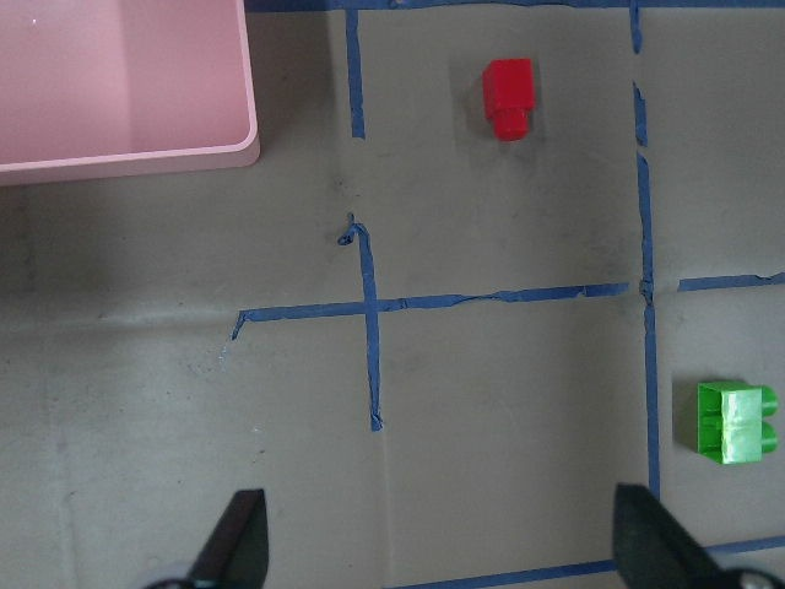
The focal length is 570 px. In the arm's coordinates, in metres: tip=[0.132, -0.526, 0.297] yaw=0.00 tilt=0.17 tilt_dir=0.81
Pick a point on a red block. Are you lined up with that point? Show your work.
Red block: pixel (508, 100)
Spot straight below the gripper: (367, 371)
Gap right in the image ≈ 0.108 m
Gap up in the image ≈ 0.207 m
Image right, in the arm's axes = (cos(yaw), sin(yaw)) = (cos(0.00), sin(0.00)) = (1.000, 0.000)
Image up, in the arm's axes = (-sin(yaw), cos(yaw)) = (0.000, 1.000)
Move = gap right × image right + gap up × image up = 0.108 × (1.000, 0.000) + 0.207 × (0.000, 1.000) = (0.108, 0.207) m
Goal = tip + move = (0.132, -0.526) + (0.108, 0.207) = (0.240, -0.319) m
Distance to move = √(0.108² + 0.207²) = 0.233 m
Lined up (within 0.02 m)? 0.233 ≥ 0.02, so no
